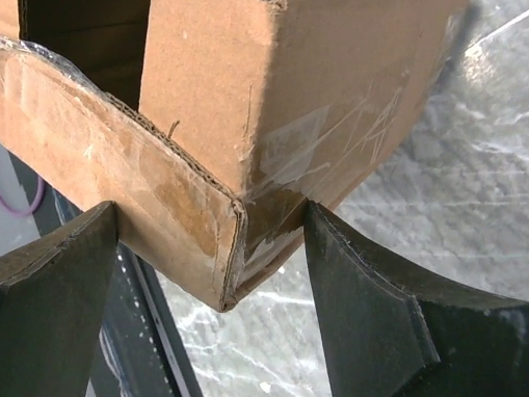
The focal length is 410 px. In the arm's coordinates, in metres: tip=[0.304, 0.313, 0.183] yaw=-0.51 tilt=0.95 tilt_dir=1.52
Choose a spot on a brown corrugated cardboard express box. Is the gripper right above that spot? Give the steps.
Brown corrugated cardboard express box: pixel (199, 82)
Spot straight below the gripper: (211, 212)
Gap right in the image ≈ 0.023 m, after correcting for the viewing angle (in raw pixels, the point is left of the landing spot)
Gap up in the image ≈ 0.041 m
Image right, in the arm's axes = (cos(yaw), sin(yaw)) = (cos(-0.51), sin(-0.51)) = (0.873, -0.488)
Image up, in the arm's axes = (-sin(yaw), cos(yaw)) = (0.488, 0.873)
Move = gap right × image right + gap up × image up = 0.023 × (0.873, -0.488) + 0.041 × (0.488, 0.873) = (0.040, 0.025) m
New position = tip + move = (0.304, 0.313) + (0.040, 0.025) = (0.344, 0.338) m
Distance to move = √(0.040² + 0.025²) = 0.047 m
Lined up (within 0.02 m)? 0.047 ≥ 0.02, so no
